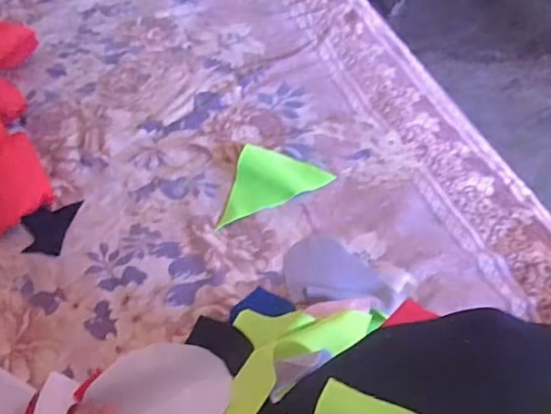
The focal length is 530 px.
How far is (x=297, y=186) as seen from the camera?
2.657 feet

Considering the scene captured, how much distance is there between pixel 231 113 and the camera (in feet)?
3.011

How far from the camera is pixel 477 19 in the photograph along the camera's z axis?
2.257m

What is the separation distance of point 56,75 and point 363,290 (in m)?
0.684

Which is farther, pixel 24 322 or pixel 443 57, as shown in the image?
pixel 443 57

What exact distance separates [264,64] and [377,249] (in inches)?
17.94

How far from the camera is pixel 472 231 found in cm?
75.6

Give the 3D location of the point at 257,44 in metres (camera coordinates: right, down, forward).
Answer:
(-0.040, -0.300, 1.045)

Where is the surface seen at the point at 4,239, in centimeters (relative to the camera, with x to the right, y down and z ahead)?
(-38.0, 4.5, 70.4)

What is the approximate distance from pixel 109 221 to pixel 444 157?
517mm

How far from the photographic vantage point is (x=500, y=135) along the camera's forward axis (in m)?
1.804

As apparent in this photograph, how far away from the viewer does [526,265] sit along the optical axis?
2.347 feet

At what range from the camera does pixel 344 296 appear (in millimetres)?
664

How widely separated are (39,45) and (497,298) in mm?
935

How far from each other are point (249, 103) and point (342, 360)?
67.4cm

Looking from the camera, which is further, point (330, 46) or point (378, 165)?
point (330, 46)

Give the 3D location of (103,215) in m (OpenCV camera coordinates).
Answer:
(-0.252, 0.013, 0.750)

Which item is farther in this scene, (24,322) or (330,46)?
(330,46)

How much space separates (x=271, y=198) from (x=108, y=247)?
248 mm

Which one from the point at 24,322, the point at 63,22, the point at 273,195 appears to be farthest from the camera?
the point at 63,22

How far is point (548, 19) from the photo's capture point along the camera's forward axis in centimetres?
227.0

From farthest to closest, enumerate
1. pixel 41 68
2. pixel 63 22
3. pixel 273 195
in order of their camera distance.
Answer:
pixel 63 22 → pixel 41 68 → pixel 273 195

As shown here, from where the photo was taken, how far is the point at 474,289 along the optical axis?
68.2 centimetres
